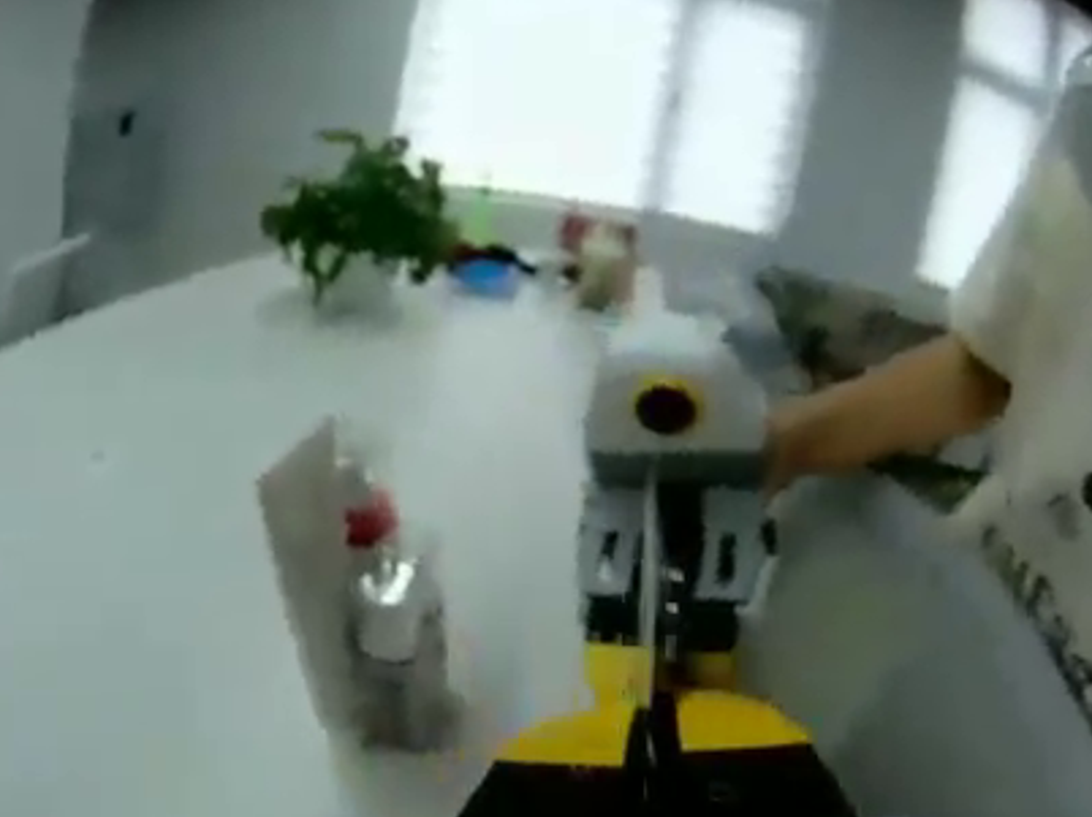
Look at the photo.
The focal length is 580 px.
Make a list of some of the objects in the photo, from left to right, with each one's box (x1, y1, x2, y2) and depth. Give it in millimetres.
- green potted plant: [261, 130, 459, 304]; 890 mm
- clear plastic bottle: [348, 489, 454, 752]; 249 mm
- blue container: [451, 261, 522, 301]; 1253 mm

